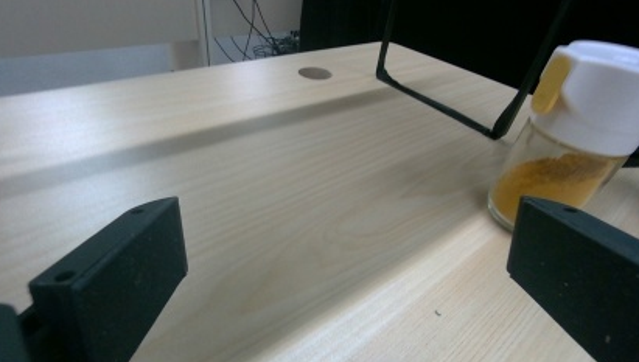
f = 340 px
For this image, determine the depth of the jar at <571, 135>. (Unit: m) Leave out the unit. 0.210
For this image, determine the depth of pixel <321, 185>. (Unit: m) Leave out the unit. 0.289
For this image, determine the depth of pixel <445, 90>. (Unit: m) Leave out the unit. 0.494
